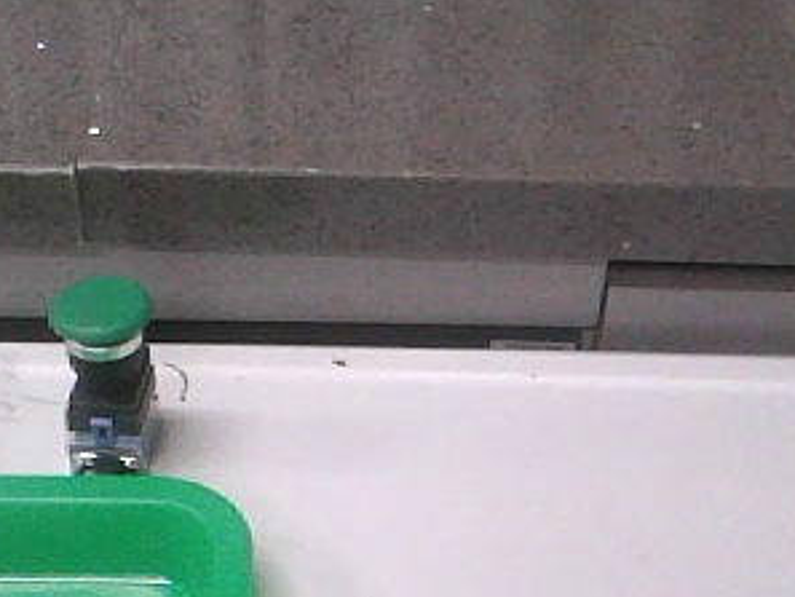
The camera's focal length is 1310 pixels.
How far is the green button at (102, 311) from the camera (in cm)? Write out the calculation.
Actual size ≈ 3.7 cm
Edges: (49, 311), (151, 311)
Size in pixels = 151 − 49 = 102 px
Distance = focal length × actual size / size in pixels = 1310 × 3.7 / 102 = 47.5 cm
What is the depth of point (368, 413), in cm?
55.6
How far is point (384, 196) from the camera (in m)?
0.542
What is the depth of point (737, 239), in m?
0.552
